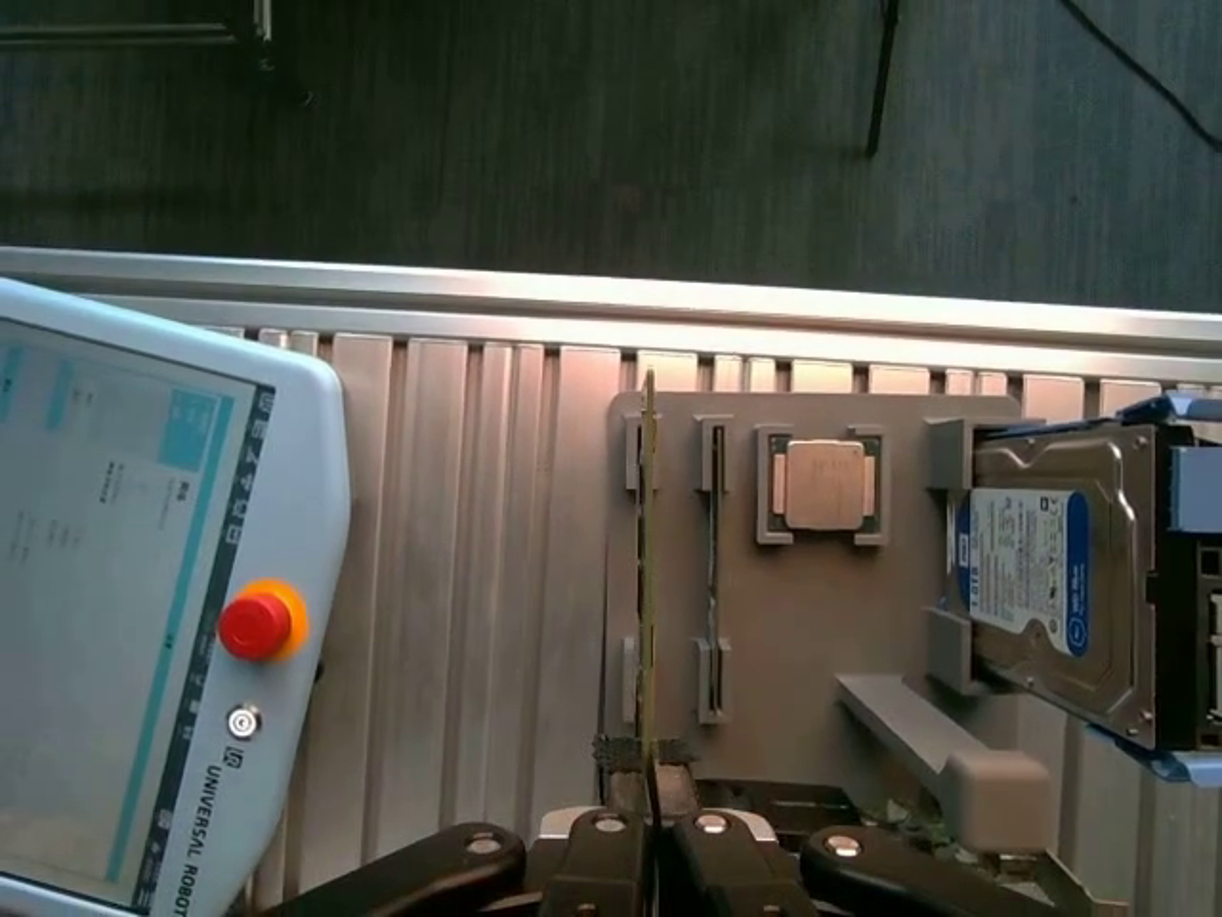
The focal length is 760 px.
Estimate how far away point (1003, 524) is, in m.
0.315
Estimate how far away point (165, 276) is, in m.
0.393
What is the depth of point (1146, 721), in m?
0.230
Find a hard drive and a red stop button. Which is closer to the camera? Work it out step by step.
Hard drive: at (1083, 581), depth ≈ 26.1 cm
Red stop button: at (256, 621), depth ≈ 33.1 cm
Comparison: 26.1 < 33.1
Closer: hard drive
